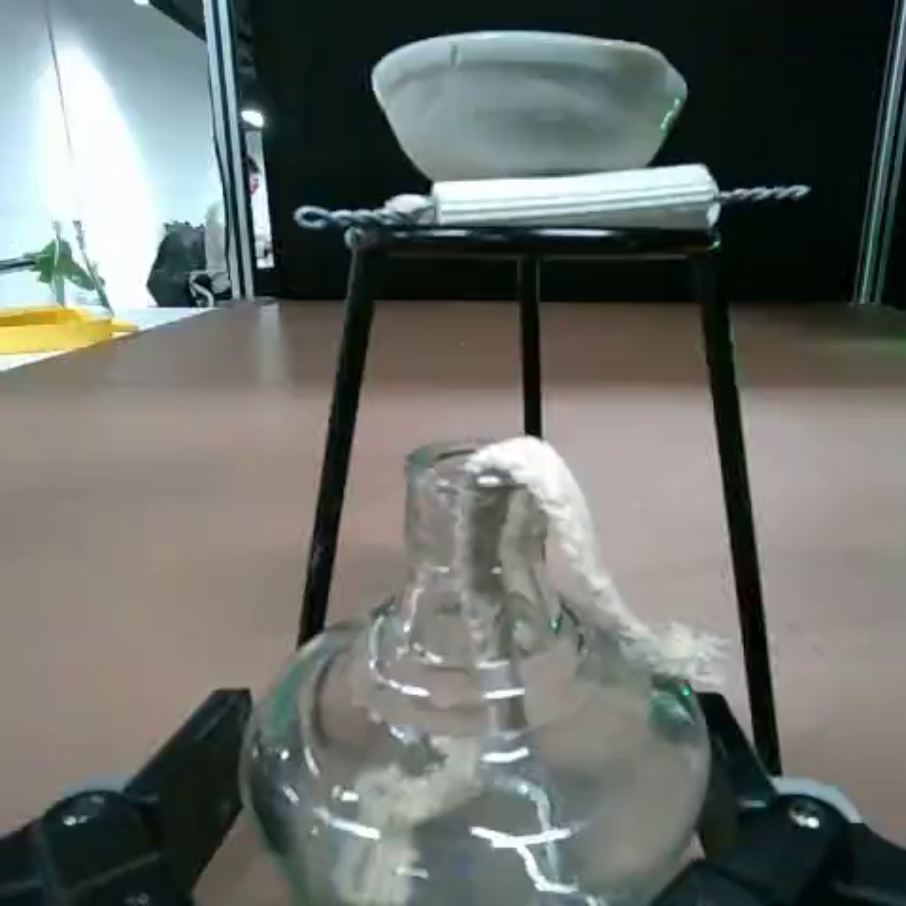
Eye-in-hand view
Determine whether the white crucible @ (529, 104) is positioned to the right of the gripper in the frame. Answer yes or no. yes
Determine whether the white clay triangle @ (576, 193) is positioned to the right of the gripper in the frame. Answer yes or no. yes
